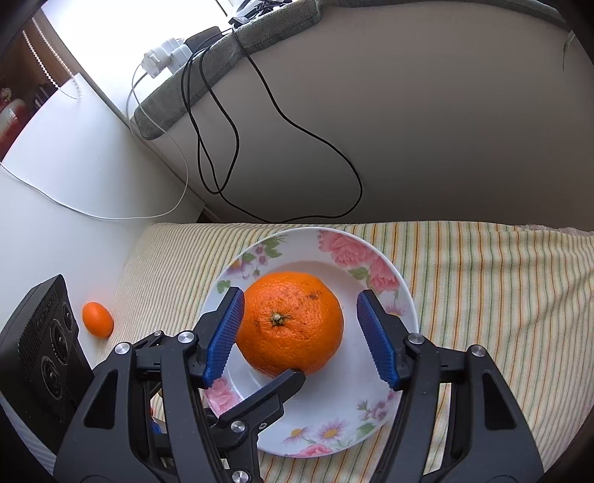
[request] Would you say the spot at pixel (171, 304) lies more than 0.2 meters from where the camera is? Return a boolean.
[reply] True
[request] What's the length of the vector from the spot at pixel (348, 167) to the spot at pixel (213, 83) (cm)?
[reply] Straight line: 23.2 centimeters.
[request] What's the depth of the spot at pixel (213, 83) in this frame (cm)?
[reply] I'd say 24.2 centimeters.
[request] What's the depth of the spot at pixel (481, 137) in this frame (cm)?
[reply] Estimated at 20.1 centimeters.
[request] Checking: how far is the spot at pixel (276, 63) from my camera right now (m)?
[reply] Depth: 0.210 meters.
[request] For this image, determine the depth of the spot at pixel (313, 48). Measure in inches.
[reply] The camera is 7.3 inches from the spot at pixel (313, 48).
